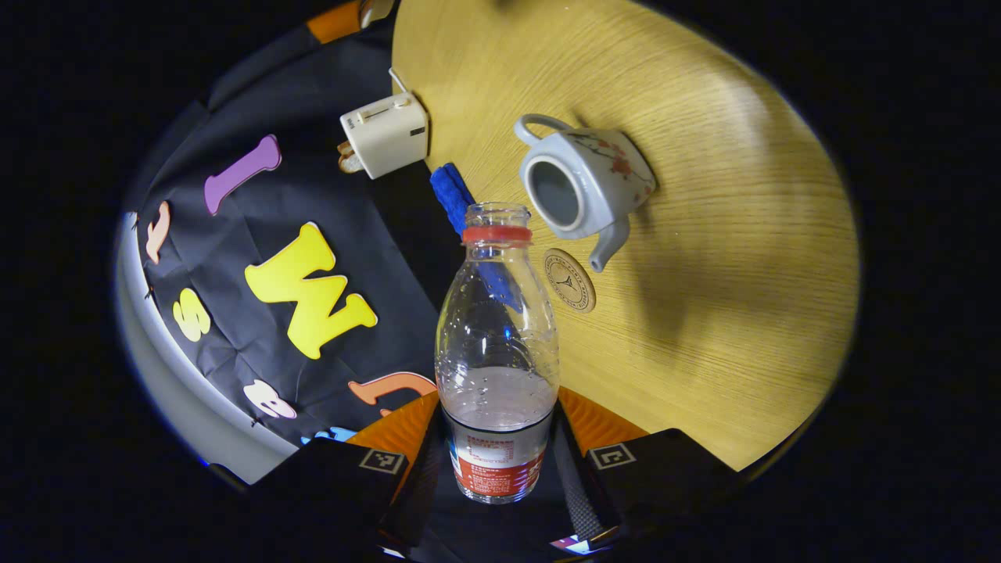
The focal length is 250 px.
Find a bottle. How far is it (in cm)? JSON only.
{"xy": [495, 342], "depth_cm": 9.2}
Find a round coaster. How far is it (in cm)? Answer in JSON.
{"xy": [568, 278], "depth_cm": 30.6}
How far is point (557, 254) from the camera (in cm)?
29.3
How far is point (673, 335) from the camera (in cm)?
17.8
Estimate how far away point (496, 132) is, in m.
0.23
